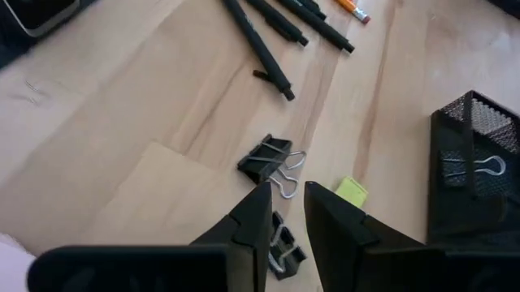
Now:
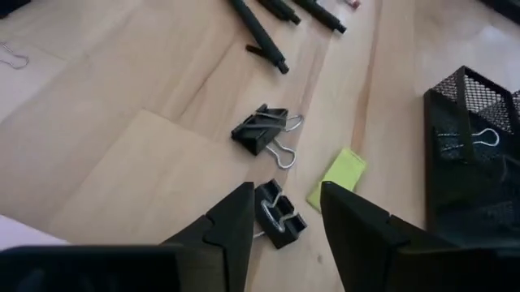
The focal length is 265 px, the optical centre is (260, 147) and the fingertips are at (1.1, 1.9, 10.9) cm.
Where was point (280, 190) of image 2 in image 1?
[282, 221]
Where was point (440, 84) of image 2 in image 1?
[448, 106]
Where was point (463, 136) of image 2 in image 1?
[467, 162]
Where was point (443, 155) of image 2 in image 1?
[447, 181]
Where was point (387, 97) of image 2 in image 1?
[393, 118]
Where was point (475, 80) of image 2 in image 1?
[484, 104]
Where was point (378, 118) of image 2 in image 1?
[383, 143]
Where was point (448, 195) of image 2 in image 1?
[450, 225]
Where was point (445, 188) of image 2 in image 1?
[447, 218]
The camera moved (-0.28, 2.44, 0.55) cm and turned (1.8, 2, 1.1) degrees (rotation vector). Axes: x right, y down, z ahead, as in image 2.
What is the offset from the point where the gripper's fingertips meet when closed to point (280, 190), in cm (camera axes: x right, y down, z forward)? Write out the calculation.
Match in image 1: (282, 221)
Lens distortion: small
With the camera's turn undone = (282, 221) rotated by (-1.8, -2, -1.1) degrees = (274, 230)
Shift in y = 230 - 190 = 40 px
Pixels from centre = 230 - 147 = 83 px
Depth = (focal length * move down - pixels from centre * move ahead) / shift = (265 * 2.44 - 83 * 0.55) / 40 = (646.6 - 45.65) / 40 = 600.95 / 40 = 15.0 cm
Right of the camera = (x - centre x) * depth / focal length = (280 - 260) * 15.0 / 265 = 1.1 cm
Down from the camera = (y - centre y) * depth / focal length = (190 - 147) * 15.0 / 265 = 2.4 cm
Offset = (right, down, depth) - fingertips = (1.1, 2.4, 15.0) - (1.1, 1.9, 10.9) = (0.0, 0.5, 4.1) cm
Would the fingertips close on that exact spot? no
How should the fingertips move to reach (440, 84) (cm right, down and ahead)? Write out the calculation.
Match in image 1: (448, 106)
Lens distortion: small
With the camera's turn undone = (448, 106) rotated by (-1.8, -2, -1.1) degrees = (433, 112)
Shift in y = 112 - 84 = 28 px
Pixels from centre = 112 - 147 = -35 px
Depth = (focal length * move down - pixels from centre * move ahead) / shift = (265 * 2.44 - (-35) * 0.55) / 28 = (646.6 - (-19.25)) / 28 = 665.85 / 28 = 23.8 cm
Right of the camera ≈ 16.4 cm
Down from the camera ≈ -5.7 cm
Offset = (right, down, depth) - fingertips = (16.4, -5.7, 23.8) - (1.1, 1.9, 10.9) = (15.3, -7.6, 12.9) cm
Would the fingertips close on that exact spot? no
